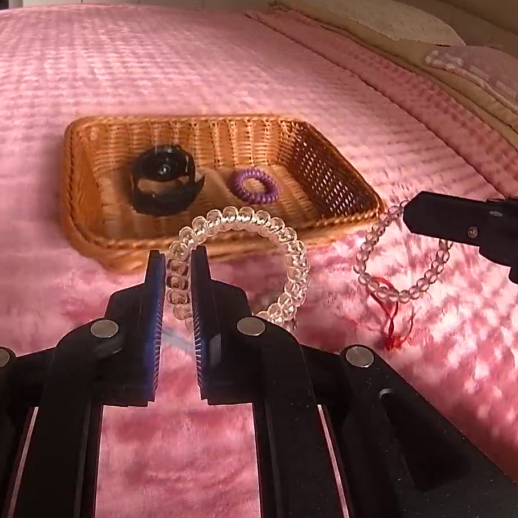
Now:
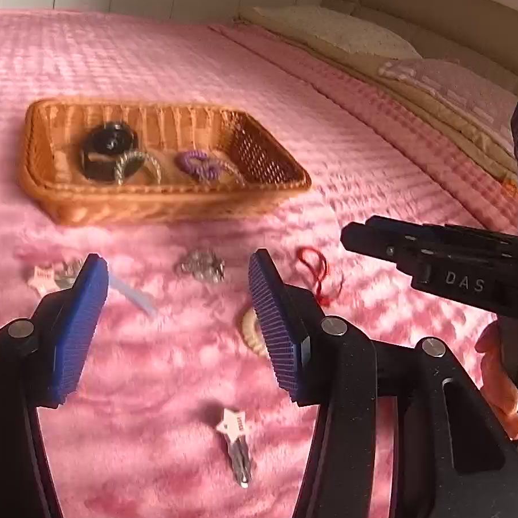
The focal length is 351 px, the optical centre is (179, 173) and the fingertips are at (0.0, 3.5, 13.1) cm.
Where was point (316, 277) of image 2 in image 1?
[388, 314]
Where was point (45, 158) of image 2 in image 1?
[90, 195]
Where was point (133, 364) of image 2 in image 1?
[204, 436]
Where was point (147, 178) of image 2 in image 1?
[204, 207]
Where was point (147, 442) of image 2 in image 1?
[220, 515]
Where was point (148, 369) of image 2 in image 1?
[220, 440]
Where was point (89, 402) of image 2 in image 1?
[159, 479]
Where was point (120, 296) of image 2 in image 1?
[185, 356]
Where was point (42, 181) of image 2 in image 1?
[91, 235]
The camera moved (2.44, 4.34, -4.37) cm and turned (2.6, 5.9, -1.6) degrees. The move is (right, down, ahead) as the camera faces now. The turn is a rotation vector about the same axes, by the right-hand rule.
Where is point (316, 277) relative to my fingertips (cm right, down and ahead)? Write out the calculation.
Same point in image 1: (388, 314)
Lens distortion: too large to triangulate
Estimated depth ≈ 32.0 cm
Right of the camera ≈ 13.7 cm
Down from the camera ≈ 10.3 cm
Offset = (right, down, depth) - fingertips = (13.7, 10.3, 32.0) - (0.0, 3.5, 13.1) = (13.7, 6.8, 18.9) cm
Between the fingers? no
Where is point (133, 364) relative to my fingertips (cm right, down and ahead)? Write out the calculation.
Same point in image 1: (204, 436)
Lens distortion: too large to triangulate
Estimated depth ≈ 21.2 cm
Right of the camera ≈ -3.1 cm
Down from the camera ≈ 13.0 cm
Offset = (right, down, depth) - fingertips = (-3.1, 13.0, 21.2) - (0.0, 3.5, 13.1) = (-3.1, 9.5, 8.1) cm
Between the fingers? no
